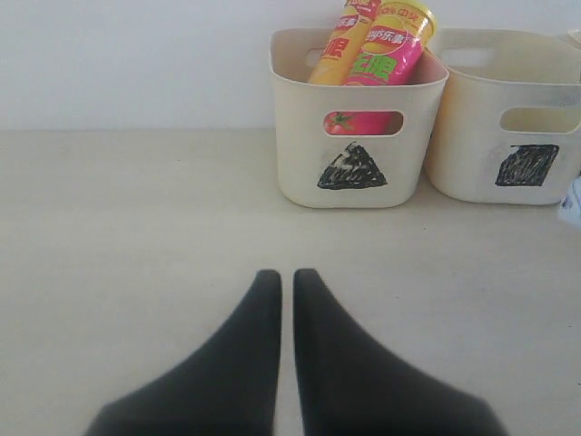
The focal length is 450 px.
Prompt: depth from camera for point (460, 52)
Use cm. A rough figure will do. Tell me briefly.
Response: Point (460, 52) appears at a camera distance of 64 cm.

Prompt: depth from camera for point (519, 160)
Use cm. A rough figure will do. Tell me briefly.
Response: Point (519, 160) appears at a camera distance of 47 cm.

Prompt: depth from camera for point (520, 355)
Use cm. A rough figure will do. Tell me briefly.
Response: Point (520, 355) appears at a camera distance of 34 cm.

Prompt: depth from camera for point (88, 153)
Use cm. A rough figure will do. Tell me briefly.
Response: Point (88, 153) appears at a camera distance of 61 cm.

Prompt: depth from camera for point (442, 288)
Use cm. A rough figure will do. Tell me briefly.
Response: Point (442, 288) appears at a camera distance of 39 cm.

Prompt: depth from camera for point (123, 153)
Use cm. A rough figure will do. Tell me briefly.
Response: Point (123, 153) appears at a camera distance of 61 cm.

